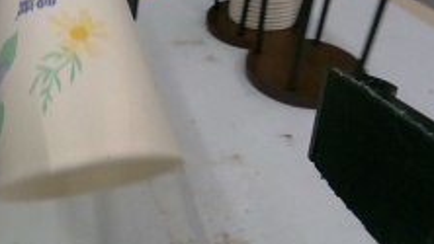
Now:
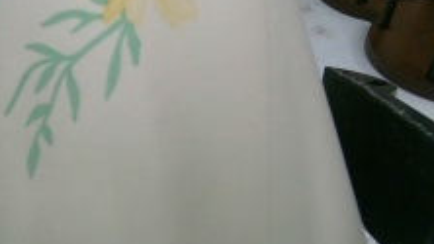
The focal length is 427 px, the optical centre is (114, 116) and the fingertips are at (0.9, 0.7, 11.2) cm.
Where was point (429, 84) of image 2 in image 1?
[289, 93]
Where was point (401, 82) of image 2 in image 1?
[270, 93]
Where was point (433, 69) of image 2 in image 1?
[290, 82]
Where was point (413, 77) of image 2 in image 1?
[278, 88]
